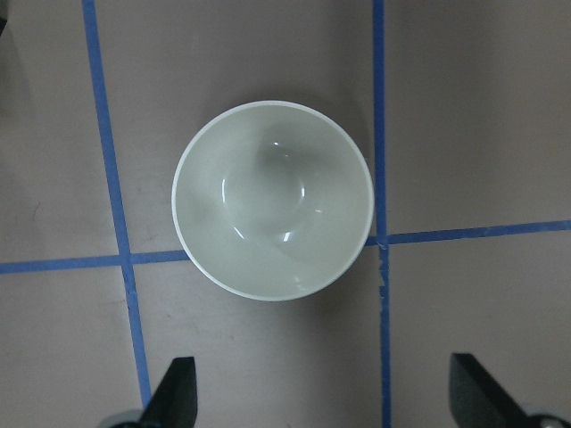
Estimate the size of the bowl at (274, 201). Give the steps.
Actual span: about 13.7 cm
Edges: (172, 200), (373, 200)
Span in the image = 373 - 172 = 201 px
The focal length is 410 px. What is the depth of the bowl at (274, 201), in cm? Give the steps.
Depth = focal length * actual span / span in the image = 410 * 13.7 / 201 = 27.9 cm
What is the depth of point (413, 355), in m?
0.34
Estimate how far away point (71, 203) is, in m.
0.29
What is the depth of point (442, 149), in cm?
32.1
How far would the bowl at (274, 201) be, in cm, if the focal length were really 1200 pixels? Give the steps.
Depth = focal length * actual span / span in the image = 1200 * 13.7 / 201 = 81.8 cm
